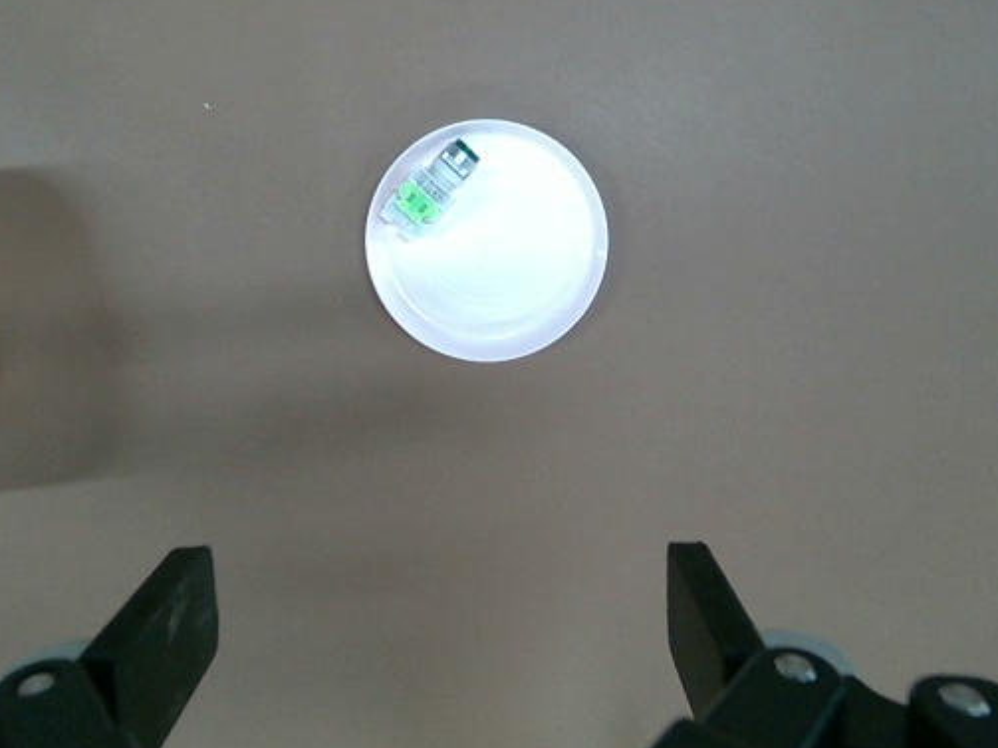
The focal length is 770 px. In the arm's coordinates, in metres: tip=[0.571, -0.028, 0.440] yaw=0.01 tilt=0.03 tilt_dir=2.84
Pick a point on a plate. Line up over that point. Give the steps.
Plate: at (502, 274)
Where the gripper would land: (491, 295)
Offset right in the image ~ 0.008 m
Offset up in the image ~ 0.016 m
Image right, in the arm's axes = (cos(yaw), sin(yaw)) = (cos(0.01), sin(0.01)) = (1.000, 0.010)
Image up, in the arm's axes = (-sin(yaw), cos(yaw)) = (-0.010, 1.000)
Move = offset right * image right + offset up * image up = 0.008 * (1.000, 0.010) + 0.016 * (-0.010, 1.000) = (0.008, 0.016) m
New position = tip + move = (0.571, -0.028) + (0.008, 0.016) = (0.579, -0.012) m
Distance to move = sqrt(0.008**2 + 0.016**2) = 0.018 m
Lined up before moving (within 0.02 m)? 0.018 < 0.02, so yes
